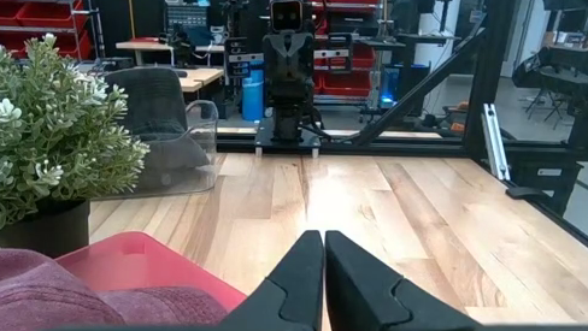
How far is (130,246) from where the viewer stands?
33.1 centimetres

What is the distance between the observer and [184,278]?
0.295 m

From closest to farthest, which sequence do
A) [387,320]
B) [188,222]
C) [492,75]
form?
[387,320] → [188,222] → [492,75]

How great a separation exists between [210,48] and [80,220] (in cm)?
486.2

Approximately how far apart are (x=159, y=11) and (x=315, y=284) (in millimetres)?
5887

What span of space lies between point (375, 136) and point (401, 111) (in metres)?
0.069

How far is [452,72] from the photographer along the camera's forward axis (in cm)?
73.0

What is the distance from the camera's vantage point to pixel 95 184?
1.085 ft

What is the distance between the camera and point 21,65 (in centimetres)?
32.2

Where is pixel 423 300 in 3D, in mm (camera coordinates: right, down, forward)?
(22, 23, 66)

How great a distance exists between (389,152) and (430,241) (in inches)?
13.15

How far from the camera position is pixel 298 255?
0.087 m

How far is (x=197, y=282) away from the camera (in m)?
0.286

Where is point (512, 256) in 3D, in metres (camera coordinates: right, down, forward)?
(0.252, 0.106, 0.445)

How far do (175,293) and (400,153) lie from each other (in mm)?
614

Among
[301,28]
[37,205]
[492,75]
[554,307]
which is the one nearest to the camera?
[37,205]

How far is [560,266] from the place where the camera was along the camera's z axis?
0.430 metres

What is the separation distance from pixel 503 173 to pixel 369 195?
0.273 m

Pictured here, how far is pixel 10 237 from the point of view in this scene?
0.316 metres

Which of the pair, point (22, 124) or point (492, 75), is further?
point (492, 75)

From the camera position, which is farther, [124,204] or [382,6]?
[382,6]

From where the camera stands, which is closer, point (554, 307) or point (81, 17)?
point (554, 307)

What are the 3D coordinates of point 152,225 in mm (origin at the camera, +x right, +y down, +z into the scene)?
(-179, 76, 486)
